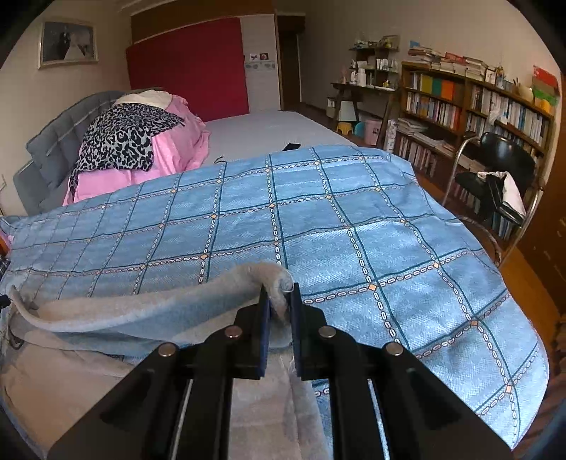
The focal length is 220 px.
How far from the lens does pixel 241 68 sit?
2.480 meters

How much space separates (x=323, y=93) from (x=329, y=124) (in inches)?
44.89

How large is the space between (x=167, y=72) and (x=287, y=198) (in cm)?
335.1

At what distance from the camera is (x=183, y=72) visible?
2.300 metres

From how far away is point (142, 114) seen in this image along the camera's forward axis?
0.942 metres

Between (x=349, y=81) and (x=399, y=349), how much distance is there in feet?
10.479

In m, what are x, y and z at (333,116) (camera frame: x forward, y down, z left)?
(2.991, -1.839, -0.840)

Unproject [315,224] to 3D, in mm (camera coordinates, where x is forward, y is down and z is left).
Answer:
(405, -18, -67)

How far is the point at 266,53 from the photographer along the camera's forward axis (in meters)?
2.695

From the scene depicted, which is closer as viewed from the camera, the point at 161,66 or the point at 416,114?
the point at 416,114

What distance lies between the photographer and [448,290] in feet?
0.831

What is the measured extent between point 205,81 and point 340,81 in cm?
196.4

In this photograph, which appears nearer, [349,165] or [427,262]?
[427,262]

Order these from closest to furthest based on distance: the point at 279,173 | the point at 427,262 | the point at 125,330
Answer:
1. the point at 125,330
2. the point at 427,262
3. the point at 279,173

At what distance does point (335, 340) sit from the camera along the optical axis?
0.072 meters

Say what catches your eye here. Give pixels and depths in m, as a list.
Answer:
- grey pants (105,318): 0.139 m
- blue blanket (318,219): 0.415 m

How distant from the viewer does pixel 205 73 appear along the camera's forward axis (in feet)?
7.871

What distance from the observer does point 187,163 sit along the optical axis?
1.092 metres
